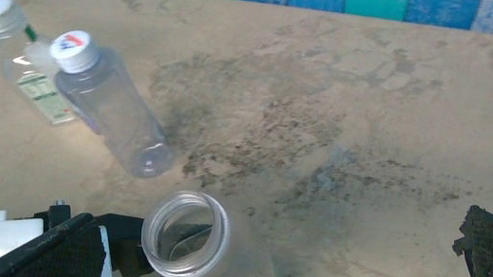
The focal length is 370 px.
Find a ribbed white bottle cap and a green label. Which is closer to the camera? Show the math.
Ribbed white bottle cap: at (74, 50), depth ≈ 28.3 cm
Green label: at (36, 87), depth ≈ 42.2 cm
Comparison: 28.3 < 42.2
Closer: ribbed white bottle cap
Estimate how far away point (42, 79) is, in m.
0.417
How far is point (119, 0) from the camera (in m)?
0.650
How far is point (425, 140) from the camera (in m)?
0.423
